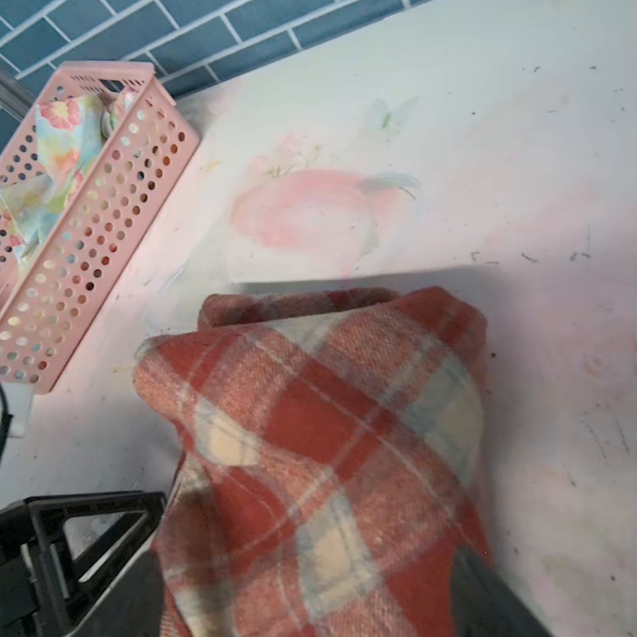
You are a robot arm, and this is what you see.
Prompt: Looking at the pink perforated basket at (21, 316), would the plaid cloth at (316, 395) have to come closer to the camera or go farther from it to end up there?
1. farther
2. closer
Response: 1

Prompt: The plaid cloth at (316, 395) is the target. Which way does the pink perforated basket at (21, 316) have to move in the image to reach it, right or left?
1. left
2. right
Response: 2

